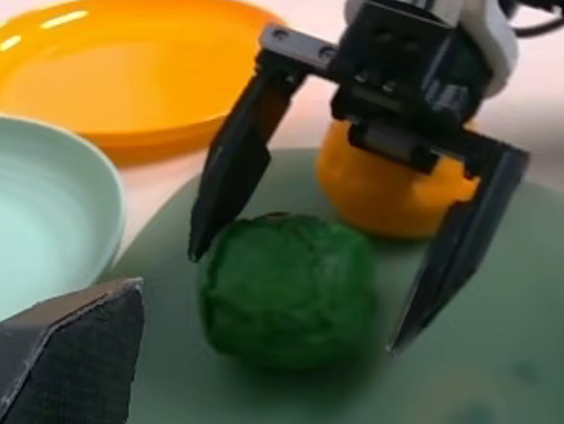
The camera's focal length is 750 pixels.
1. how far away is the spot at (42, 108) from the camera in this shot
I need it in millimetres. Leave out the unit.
434
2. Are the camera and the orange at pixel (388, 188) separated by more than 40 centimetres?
nope
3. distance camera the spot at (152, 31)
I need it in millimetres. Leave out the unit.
515
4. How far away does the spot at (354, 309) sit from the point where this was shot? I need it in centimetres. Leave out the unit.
24.7
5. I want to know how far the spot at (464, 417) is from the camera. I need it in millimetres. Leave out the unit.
244
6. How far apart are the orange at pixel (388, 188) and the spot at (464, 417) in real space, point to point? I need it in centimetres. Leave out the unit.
9.7
